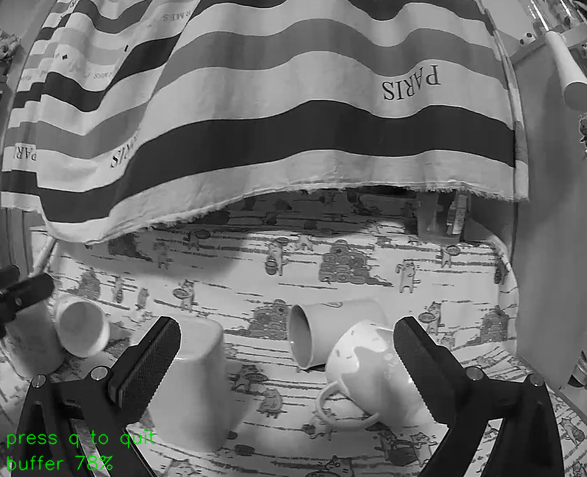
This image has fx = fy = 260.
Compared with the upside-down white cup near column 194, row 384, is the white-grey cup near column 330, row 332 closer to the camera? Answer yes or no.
No

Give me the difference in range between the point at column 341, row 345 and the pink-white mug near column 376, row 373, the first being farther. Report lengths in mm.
37

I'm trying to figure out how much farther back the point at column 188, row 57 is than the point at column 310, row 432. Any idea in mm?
78

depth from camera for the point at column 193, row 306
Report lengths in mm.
385

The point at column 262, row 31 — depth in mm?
291

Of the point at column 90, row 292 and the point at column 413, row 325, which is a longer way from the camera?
point at column 90, row 292

